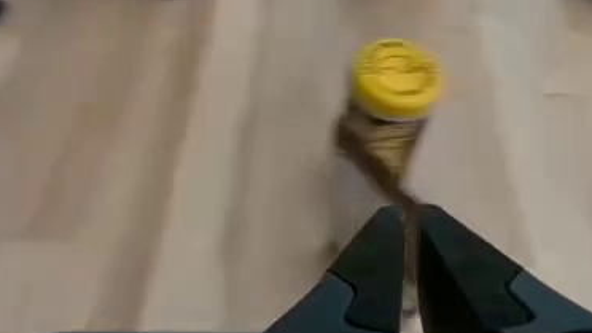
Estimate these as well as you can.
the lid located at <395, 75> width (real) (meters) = 0.046
